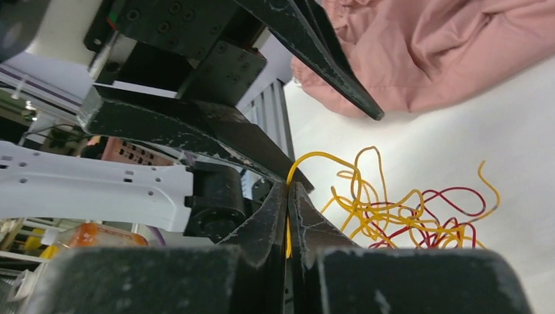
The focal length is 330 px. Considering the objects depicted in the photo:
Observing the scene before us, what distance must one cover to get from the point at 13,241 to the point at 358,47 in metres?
3.88

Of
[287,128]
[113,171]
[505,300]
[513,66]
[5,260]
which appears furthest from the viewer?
[5,260]

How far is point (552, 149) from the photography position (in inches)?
10.17

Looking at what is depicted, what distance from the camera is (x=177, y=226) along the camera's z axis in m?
0.37

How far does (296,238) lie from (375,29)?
0.34 meters

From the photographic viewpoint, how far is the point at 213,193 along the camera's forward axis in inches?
14.85

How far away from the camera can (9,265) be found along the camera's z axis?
2970mm

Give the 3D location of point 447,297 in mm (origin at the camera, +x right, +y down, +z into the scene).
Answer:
(16, 13, 31)

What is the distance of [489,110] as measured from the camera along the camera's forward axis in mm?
310

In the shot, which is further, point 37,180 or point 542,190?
point 37,180

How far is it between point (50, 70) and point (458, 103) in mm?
656

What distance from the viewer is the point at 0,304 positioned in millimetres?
2884

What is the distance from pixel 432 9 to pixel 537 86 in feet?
0.44

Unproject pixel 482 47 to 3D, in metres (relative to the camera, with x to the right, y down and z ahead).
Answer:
(0.204, -0.109, 0.311)

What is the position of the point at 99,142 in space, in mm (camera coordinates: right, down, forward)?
(-370, -31, 688)

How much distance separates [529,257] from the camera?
243mm

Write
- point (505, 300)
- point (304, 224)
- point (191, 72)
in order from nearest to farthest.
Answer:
point (505, 300)
point (304, 224)
point (191, 72)

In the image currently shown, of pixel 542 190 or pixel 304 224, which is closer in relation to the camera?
pixel 304 224

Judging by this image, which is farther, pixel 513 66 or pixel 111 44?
pixel 513 66

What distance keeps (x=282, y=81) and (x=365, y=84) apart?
30.2 cm

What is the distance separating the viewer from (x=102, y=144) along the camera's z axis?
69.3 centimetres

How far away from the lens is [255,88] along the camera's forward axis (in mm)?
669

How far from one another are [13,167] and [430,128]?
41.7cm
